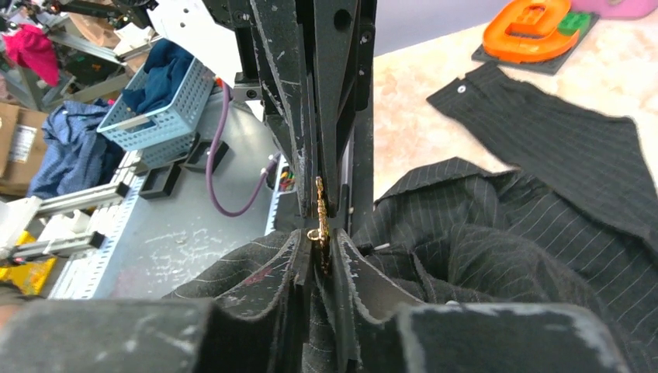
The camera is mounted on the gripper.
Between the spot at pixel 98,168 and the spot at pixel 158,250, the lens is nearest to the spot at pixel 158,250.
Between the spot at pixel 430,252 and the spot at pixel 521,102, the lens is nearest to the spot at pixel 430,252.
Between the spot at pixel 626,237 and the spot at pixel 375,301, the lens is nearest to the spot at pixel 375,301.
